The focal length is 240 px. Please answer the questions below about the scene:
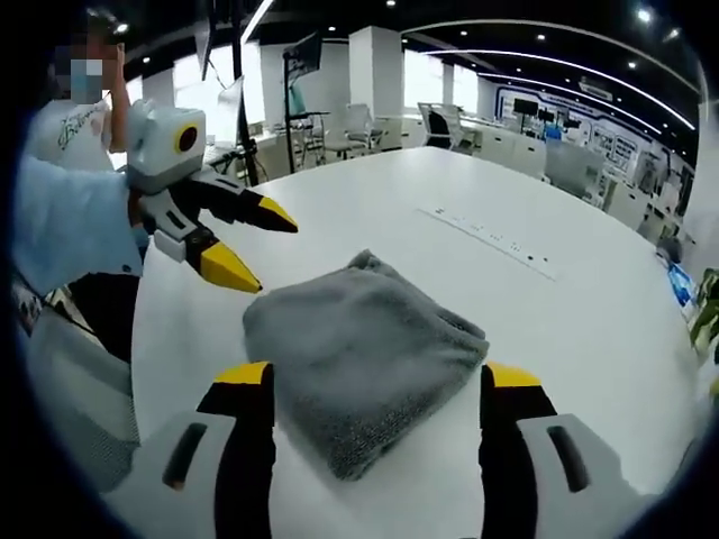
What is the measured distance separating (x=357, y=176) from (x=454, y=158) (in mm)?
454

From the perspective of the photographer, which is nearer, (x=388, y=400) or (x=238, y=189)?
(x=388, y=400)

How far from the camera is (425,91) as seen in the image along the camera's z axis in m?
4.809

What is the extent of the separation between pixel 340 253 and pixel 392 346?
199 millimetres

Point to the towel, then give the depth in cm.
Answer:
[360,343], 17.6 cm

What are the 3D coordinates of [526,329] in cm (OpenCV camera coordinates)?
(18.1, 7.8, 22.1)

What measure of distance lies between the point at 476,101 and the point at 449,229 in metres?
7.758

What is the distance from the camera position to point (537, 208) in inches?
18.96

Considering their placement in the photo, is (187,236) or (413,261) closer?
(187,236)

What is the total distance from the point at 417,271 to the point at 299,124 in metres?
2.386

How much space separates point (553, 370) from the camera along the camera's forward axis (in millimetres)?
174

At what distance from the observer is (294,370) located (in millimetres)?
154

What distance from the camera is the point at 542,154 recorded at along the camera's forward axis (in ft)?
5.775

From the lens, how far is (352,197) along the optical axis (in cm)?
51.9

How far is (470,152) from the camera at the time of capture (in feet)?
8.261

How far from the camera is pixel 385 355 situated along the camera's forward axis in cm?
16.6

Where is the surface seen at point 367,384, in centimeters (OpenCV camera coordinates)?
(-0.1, 8.3, 14.4)

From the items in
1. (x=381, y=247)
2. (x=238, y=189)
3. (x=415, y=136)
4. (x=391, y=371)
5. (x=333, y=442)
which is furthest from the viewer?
(x=415, y=136)
